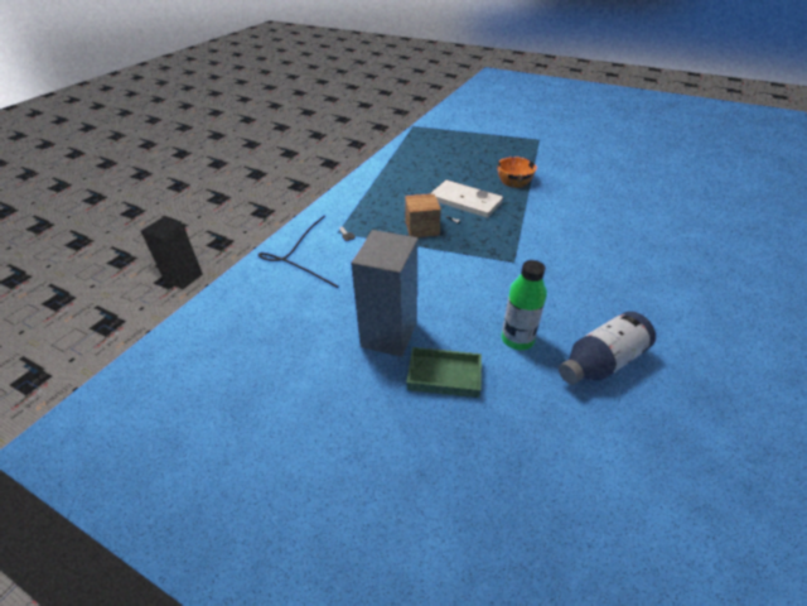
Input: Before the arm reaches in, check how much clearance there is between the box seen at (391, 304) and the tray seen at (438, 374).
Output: 13mm.
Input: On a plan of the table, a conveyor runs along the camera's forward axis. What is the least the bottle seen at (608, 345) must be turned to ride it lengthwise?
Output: 57 deg.
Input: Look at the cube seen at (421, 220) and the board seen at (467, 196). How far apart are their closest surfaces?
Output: 62mm.
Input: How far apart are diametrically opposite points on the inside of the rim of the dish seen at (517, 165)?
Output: 78mm.
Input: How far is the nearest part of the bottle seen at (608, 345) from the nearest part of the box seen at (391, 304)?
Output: 213mm.
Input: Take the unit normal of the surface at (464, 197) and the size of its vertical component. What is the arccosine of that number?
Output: 2 deg.
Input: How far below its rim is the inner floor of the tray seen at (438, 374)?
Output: 14mm.
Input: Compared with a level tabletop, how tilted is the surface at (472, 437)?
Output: 0 deg.
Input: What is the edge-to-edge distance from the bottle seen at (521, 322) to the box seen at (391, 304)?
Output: 130mm.
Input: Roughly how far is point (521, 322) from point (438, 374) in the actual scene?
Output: 136mm.
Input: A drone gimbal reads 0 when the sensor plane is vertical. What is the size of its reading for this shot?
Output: 43 deg.
